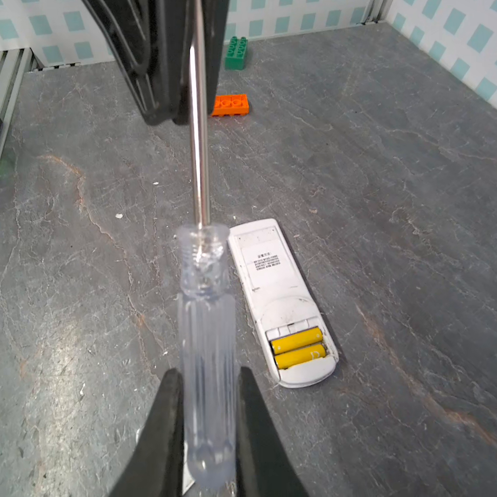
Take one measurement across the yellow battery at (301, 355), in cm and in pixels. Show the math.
True size ≈ 4.2 cm
Endpoints: (276, 363), (324, 348)
Apparent size = √((324 - 276)² + (363 - 348)²) = 50 px
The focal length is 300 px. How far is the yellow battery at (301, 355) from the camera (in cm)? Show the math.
Depth = focal length × true size / apparent size = 300 × 4.2 / 50 = 25.2 cm
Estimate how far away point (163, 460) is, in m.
0.062
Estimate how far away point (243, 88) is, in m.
0.478
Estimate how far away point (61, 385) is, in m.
0.244
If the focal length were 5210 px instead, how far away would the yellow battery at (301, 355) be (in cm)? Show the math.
Depth = focal length × true size / apparent size = 5210 × 4.2 / 50 = 437.6 cm
